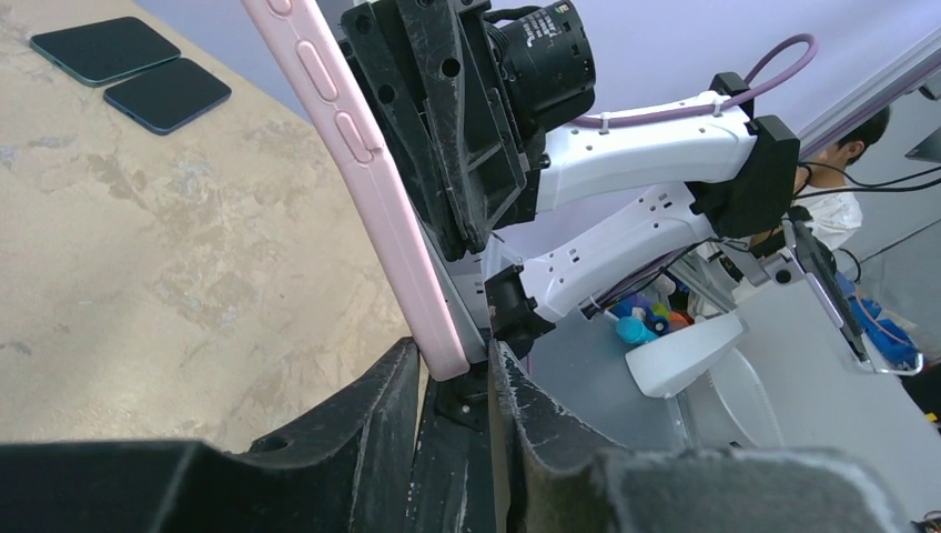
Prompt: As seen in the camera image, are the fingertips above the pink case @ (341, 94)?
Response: no

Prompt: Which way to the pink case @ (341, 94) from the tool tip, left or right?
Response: left

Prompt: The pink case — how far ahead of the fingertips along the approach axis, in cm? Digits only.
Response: 1.0

